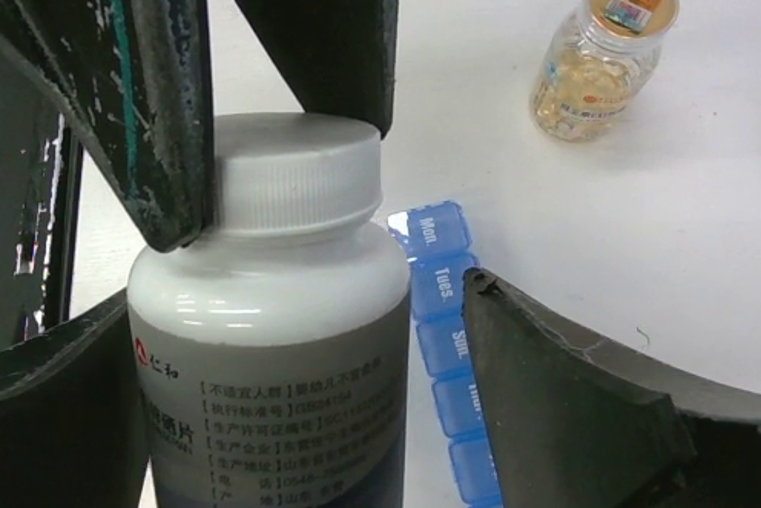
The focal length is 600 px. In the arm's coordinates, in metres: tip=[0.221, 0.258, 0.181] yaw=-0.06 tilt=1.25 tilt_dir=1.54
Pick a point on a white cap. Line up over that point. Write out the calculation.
White cap: at (298, 172)
Going straight down, the gripper lands at: (319, 279)
Offset right in the picture ≈ 0.003 m
Offset up in the picture ≈ -0.003 m
Picture right, in the arm's axes = (cos(yaw), sin(yaw)) = (cos(-0.06), sin(-0.06)) = (0.998, -0.060)
Picture up, in the arm's axes = (-sin(yaw), cos(yaw)) = (0.060, 0.998)
Move = offset right × picture right + offset up × picture up = 0.003 × (0.998, -0.060) + (-0.003) × (0.060, 0.998) = (0.003, -0.003) m
Goal = tip + move = (0.221, 0.258) + (0.003, -0.003) = (0.224, 0.255) m
Length of the move = √(0.003² + (-0.003)²) = 0.004 m
Lined up to begin with (within 0.02 m)? 0.004 < 0.02, so yes
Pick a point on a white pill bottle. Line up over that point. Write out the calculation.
White pill bottle: at (270, 326)
Going straight down, the gripper lands at: (319, 279)
Offset right in the picture ≈ -0.002 m
Offset up in the picture ≈ -0.022 m
Picture right, in the arm's axes = (cos(yaw), sin(yaw)) = (cos(-0.06), sin(-0.06)) = (0.998, -0.060)
Picture up, in the arm's axes = (-sin(yaw), cos(yaw)) = (0.060, 0.998)
Move = offset right × picture right + offset up × picture up = -0.002 × (0.998, -0.060) + (-0.022) × (0.060, 0.998) = (-0.003, -0.022) m
Goal = tip + move = (0.221, 0.258) + (-0.003, -0.022) = (0.218, 0.236) m
Length of the move = √((-0.003)² + (-0.022)²) = 0.022 m
Lined up to begin with (within 0.02 m)? 0.022 ≥ 0.02, so no
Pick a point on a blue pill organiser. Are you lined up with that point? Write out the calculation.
Blue pill organiser: at (434, 234)
Going straight down, the gripper lands at: (319, 279)
Offset right in the picture ≈ 0.047 m
Offset up in the picture ≈ 0.060 m
Picture right, in the arm's axes = (cos(yaw), sin(yaw)) = (cos(-0.06), sin(-0.06)) = (0.998, -0.060)
Picture up, in the arm's axes = (-sin(yaw), cos(yaw)) = (0.060, 0.998)
Move = offset right × picture right + offset up × picture up = 0.047 × (0.998, -0.060) + 0.060 × (0.060, 0.998) = (0.051, 0.057) m
Goal = tip + move = (0.221, 0.258) + (0.051, 0.057) = (0.272, 0.315) m
Length of the move = √(0.051² + 0.057²) = 0.076 m
Lined up (within 0.02 m)? 0.076 ≥ 0.02, so no
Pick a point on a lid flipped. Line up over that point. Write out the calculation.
Lid flipped: at (631, 2)
Going straight down, the gripper lands at: (319, 279)
Offset right in the picture ≈ 0.130 m
Offset up in the picture ≈ 0.139 m
Picture right, in the arm's axes = (cos(yaw), sin(yaw)) = (cos(-0.06), sin(-0.06)) = (0.998, -0.060)
Picture up, in the arm's axes = (-sin(yaw), cos(yaw)) = (0.060, 0.998)
Move = offset right × picture right + offset up × picture up = 0.130 × (0.998, -0.060) + 0.139 × (0.060, 0.998) = (0.138, 0.131) m
Goal = tip + move = (0.221, 0.258) + (0.138, 0.131) = (0.359, 0.389) m
Length of the move = √(0.138² + 0.131²) = 0.190 m
Lined up to begin with (within 0.02 m)? 0.190 ≥ 0.02, so no
